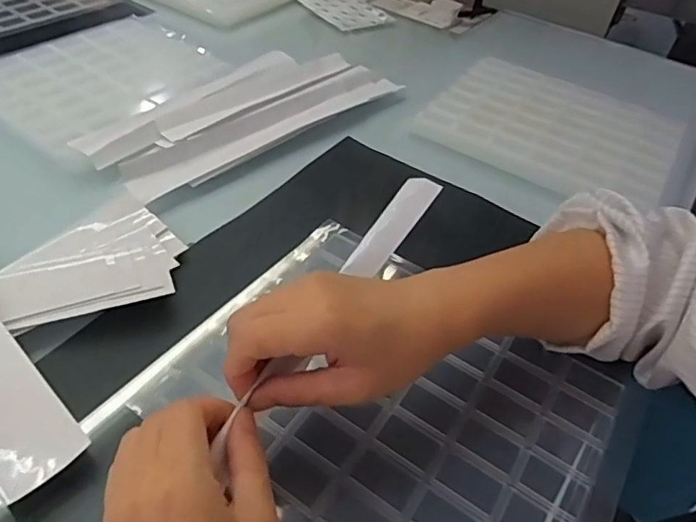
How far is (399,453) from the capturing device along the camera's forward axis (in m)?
0.354

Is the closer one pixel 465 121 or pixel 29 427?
pixel 29 427

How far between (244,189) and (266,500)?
341mm

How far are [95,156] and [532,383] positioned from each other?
425 millimetres

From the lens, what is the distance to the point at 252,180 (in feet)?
1.818

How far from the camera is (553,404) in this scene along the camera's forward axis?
15.72 inches

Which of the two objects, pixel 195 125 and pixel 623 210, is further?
pixel 195 125

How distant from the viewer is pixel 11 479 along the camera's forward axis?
292 millimetres

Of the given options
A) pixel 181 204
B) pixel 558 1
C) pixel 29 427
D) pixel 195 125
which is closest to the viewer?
pixel 29 427

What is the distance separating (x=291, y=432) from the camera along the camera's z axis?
35.2 centimetres

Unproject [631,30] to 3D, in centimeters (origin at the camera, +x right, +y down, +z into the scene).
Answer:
(79.0, -64.5, 162.8)

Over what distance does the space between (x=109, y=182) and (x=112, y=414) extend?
236mm

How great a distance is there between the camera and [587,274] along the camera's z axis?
1.186 ft

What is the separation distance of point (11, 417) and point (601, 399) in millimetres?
390

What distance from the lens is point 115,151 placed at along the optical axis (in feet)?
1.711

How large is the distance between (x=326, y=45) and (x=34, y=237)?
0.557 m

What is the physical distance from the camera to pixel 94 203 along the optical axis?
477 millimetres

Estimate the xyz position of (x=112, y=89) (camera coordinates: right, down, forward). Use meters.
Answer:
(-0.268, -0.195, 0.615)

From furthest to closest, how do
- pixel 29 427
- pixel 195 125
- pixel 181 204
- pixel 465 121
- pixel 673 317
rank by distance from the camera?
1. pixel 465 121
2. pixel 195 125
3. pixel 181 204
4. pixel 673 317
5. pixel 29 427

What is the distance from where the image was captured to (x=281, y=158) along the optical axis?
58.5 centimetres

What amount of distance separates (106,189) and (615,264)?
1.349ft

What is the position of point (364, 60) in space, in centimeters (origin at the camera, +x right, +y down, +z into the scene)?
(2.4, -30.2, 84.5)

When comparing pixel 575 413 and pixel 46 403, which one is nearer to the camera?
pixel 46 403
